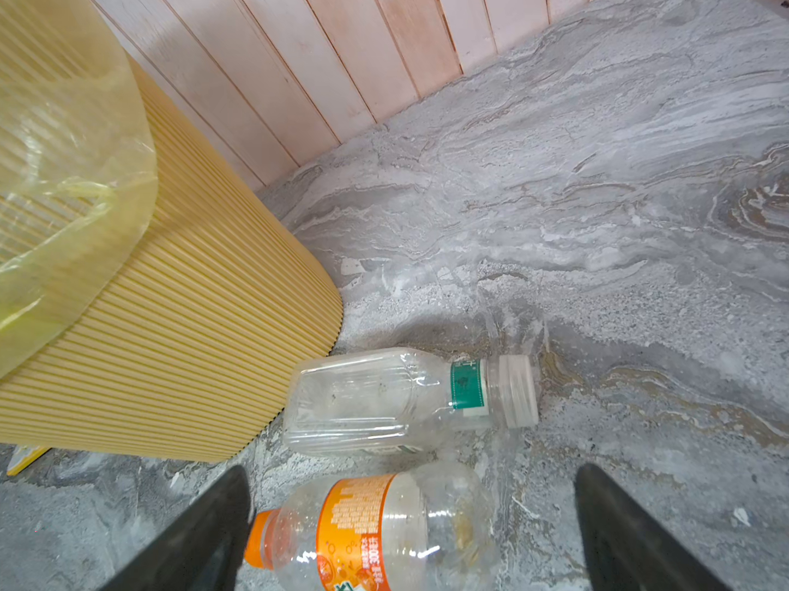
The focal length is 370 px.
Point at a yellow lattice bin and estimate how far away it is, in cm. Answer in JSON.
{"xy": [165, 374], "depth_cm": 24.5}
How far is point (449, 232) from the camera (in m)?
0.352
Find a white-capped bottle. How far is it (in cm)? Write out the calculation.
Pixel: (390, 399)
Edge pixels: (286, 405), (536, 395)
Size in the image = sqrt((536 - 286)^2 + (405 - 395)^2) = 250 px
True size ≈ 16.5 cm
Distance = focal length * true size / size in the image = 370 * 16.5 / 250 = 24.4 cm
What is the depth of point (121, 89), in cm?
18.2
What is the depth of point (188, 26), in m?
0.435
